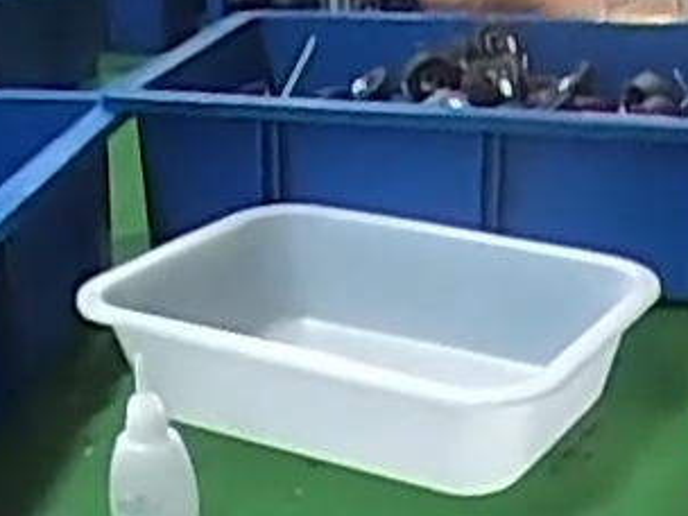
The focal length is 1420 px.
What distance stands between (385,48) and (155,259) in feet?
1.085

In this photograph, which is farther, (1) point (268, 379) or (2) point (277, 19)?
(2) point (277, 19)

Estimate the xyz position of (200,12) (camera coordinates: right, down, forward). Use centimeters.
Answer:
(-18.0, -30.9, 182.3)

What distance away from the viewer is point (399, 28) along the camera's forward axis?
1.028m

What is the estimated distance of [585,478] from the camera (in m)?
0.610

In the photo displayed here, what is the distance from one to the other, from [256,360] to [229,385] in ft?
0.076

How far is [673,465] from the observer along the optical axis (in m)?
0.592

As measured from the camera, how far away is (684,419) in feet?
2.136

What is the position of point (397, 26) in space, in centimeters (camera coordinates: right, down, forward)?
(3.8, -16.7, 102.9)

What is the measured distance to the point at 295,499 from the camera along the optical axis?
639 mm

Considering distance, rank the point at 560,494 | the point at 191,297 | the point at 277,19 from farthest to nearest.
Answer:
the point at 277,19 → the point at 191,297 → the point at 560,494

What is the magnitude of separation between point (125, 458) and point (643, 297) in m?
0.258

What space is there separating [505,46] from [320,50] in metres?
0.129

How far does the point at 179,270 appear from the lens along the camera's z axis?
2.464 feet

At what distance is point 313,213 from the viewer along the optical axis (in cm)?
80.0

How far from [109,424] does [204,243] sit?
12.8cm

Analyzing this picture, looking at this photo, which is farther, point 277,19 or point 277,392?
point 277,19

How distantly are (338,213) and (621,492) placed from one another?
268mm

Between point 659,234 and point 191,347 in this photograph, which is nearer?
point 191,347

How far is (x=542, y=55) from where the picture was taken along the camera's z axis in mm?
965

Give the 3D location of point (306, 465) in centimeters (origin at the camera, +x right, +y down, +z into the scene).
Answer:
(-1.7, 9.6, 66.0)

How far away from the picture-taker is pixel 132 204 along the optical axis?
0.904m

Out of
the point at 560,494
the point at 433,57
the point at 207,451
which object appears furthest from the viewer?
the point at 433,57
